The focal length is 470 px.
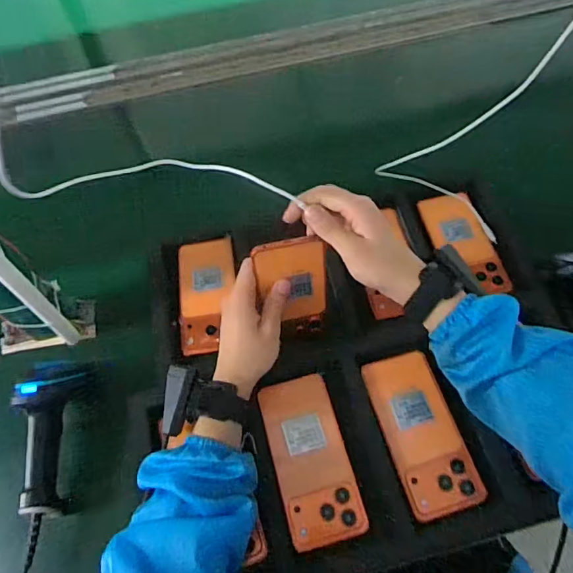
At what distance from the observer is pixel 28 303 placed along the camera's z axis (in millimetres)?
539

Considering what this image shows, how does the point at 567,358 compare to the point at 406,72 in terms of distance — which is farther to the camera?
the point at 406,72

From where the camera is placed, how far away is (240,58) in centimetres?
88.5

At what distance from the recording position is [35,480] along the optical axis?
19.55 inches

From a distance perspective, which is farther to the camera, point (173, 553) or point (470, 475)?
point (470, 475)

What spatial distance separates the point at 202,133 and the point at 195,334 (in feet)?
1.532

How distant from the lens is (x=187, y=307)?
611 mm

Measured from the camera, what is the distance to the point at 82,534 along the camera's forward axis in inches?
20.49

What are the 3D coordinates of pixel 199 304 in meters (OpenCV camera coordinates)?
(-0.114, 0.024, 0.613)

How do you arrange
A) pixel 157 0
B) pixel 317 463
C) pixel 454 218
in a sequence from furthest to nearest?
pixel 157 0 > pixel 454 218 > pixel 317 463

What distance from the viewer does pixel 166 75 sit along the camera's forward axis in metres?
0.882

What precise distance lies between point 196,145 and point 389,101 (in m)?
0.370

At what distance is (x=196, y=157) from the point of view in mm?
915

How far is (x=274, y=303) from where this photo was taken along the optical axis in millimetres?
489

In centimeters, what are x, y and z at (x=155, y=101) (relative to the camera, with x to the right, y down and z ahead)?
(-24.1, -34.0, 86.3)

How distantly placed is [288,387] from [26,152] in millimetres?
626

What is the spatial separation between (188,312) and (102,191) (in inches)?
9.01

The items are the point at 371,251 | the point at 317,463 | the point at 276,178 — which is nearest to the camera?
the point at 371,251

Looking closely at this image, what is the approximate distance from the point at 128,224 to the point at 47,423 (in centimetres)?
28.9

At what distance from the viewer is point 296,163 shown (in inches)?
36.38

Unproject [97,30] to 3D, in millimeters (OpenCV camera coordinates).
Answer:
(-503, -679, 1246)

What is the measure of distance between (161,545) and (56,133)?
717 millimetres

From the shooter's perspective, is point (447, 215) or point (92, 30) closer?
point (447, 215)
